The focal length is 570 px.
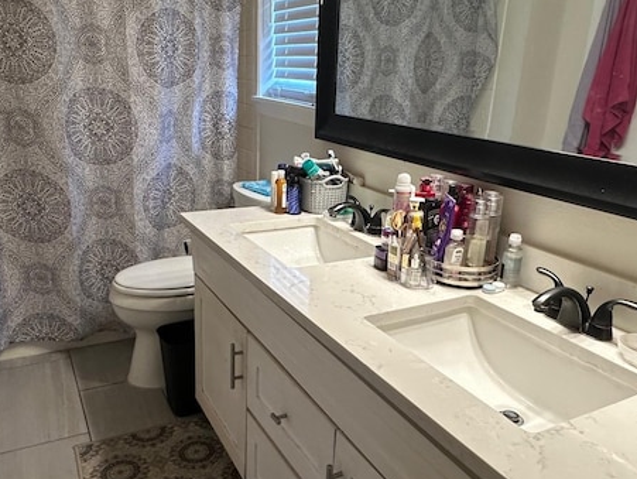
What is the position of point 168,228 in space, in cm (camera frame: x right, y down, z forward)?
(-69, -5, 262)

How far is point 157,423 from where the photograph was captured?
6.88ft

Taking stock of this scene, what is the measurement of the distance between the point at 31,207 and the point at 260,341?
145 centimetres

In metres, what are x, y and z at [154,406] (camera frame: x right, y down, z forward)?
(-0.64, 0.65, 2.21)

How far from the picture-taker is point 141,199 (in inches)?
99.1

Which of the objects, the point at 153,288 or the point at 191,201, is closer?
the point at 153,288

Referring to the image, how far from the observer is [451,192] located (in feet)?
4.37

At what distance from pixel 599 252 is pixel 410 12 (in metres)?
0.84

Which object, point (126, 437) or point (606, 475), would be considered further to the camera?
point (126, 437)

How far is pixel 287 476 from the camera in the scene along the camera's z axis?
4.27 feet

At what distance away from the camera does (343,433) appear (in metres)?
1.03

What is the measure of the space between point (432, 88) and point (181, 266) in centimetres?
132

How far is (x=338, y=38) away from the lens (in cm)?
181

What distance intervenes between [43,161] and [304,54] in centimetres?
112

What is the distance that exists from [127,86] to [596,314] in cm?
201

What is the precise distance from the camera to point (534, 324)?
1.07 metres

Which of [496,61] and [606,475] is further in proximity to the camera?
[496,61]

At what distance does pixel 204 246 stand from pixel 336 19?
822 mm

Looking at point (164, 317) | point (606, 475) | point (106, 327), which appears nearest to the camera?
point (606, 475)

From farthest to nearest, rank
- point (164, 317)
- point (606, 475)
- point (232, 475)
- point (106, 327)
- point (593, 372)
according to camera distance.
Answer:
point (106, 327), point (164, 317), point (232, 475), point (593, 372), point (606, 475)

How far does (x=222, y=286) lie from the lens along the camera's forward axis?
5.14 ft

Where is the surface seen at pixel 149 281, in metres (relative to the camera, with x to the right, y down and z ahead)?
(-0.65, 0.16, 2.18)

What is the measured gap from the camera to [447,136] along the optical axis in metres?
1.41
